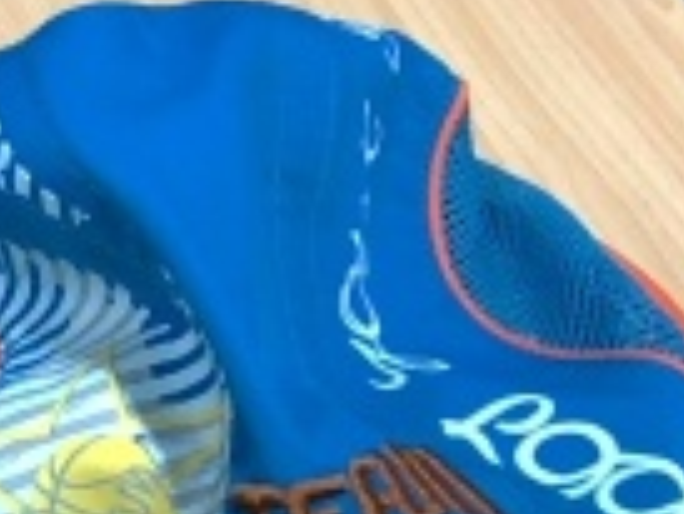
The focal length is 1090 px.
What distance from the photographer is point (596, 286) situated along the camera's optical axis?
0.166 meters

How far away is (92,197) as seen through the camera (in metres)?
0.127

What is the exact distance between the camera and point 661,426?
0.449ft

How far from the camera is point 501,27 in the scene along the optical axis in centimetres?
52.5

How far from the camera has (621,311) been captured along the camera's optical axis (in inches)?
6.26

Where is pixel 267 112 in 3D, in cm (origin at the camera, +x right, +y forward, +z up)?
(-1.0, 14.3, 1.8)

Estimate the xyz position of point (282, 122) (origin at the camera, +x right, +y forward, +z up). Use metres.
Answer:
(-0.008, 0.146, 0.017)

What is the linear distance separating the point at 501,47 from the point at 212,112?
1.312 feet

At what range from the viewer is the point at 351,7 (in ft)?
1.691

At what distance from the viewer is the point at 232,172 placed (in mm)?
132

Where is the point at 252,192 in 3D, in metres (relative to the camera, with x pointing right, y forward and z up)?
(-0.011, 0.132, 0.008)

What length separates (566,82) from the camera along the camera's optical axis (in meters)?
0.514

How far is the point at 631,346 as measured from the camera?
152mm
